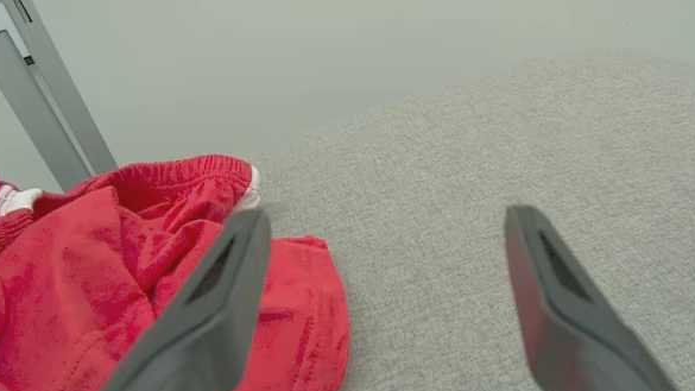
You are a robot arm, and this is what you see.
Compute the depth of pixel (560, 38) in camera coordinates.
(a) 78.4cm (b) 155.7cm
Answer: a
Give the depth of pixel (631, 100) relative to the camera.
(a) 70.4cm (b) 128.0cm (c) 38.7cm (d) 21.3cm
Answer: c
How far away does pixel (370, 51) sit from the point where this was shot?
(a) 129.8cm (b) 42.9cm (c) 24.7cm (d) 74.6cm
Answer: d
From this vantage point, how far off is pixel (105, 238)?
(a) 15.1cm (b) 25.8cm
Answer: b
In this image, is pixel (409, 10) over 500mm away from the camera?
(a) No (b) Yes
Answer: b
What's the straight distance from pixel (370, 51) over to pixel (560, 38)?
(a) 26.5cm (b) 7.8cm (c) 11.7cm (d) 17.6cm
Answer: a
